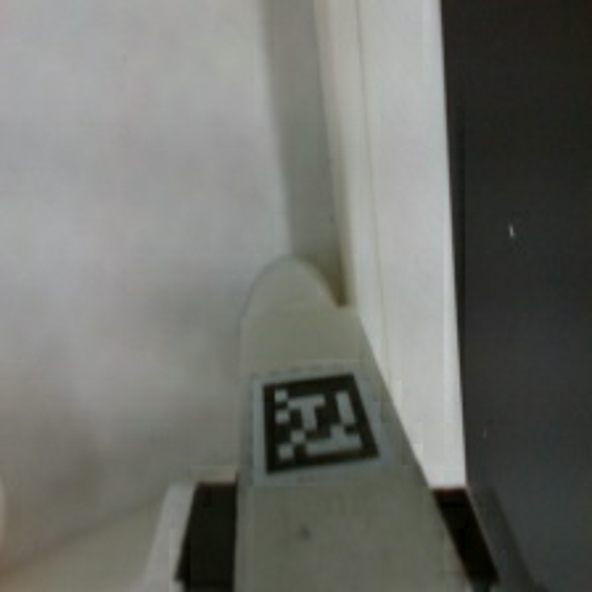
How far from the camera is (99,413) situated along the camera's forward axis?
13.7 centimetres

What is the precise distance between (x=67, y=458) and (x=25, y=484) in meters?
0.015

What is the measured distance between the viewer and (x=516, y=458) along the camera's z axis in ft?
0.536

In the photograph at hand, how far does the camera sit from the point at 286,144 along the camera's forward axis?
0.130 meters

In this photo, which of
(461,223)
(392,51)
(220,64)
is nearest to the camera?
(392,51)

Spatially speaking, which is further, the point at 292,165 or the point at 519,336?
the point at 519,336

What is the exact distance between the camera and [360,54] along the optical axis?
0.102 meters

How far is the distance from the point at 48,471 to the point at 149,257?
54 mm

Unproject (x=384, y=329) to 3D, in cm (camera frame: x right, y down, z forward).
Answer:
(2.3, 0.6, 11.5)

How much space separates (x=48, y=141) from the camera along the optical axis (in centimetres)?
12.1

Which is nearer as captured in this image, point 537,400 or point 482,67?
point 482,67

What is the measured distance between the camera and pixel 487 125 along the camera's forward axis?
0.140m

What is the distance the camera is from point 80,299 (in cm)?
13.0

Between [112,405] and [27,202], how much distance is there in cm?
4.3

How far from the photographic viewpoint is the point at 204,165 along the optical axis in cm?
12.8

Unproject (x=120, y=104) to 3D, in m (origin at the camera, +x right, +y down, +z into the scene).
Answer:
(-0.052, -0.031, 0.122)

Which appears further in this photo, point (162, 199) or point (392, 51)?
point (162, 199)

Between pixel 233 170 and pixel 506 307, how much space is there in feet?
0.331

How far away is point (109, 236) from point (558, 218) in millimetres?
152

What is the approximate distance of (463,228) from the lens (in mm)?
144

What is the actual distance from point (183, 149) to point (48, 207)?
0.041 metres

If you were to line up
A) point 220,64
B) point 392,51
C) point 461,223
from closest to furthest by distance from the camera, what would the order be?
point 392,51 → point 220,64 → point 461,223

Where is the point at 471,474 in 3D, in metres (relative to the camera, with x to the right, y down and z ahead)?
(0.066, 0.040, 0.162)
